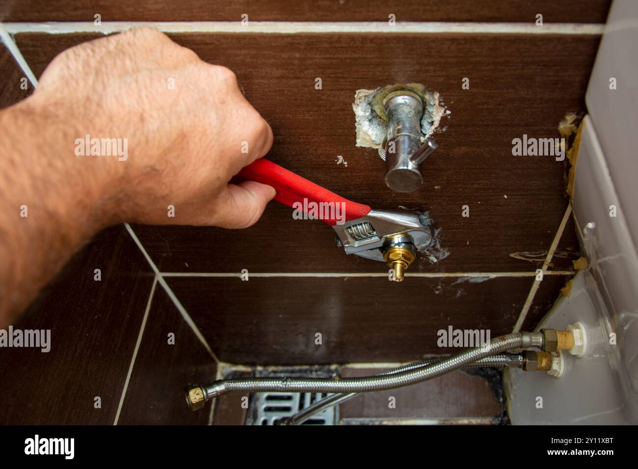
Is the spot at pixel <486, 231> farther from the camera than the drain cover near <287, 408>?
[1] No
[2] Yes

1

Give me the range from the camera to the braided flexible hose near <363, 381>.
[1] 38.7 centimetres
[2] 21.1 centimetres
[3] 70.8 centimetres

3

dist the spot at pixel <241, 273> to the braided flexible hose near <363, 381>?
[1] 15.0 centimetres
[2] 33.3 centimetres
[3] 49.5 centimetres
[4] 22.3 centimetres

1

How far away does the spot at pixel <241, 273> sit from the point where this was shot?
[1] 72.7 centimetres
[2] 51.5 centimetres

1

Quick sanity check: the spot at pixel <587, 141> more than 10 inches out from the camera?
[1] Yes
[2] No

1

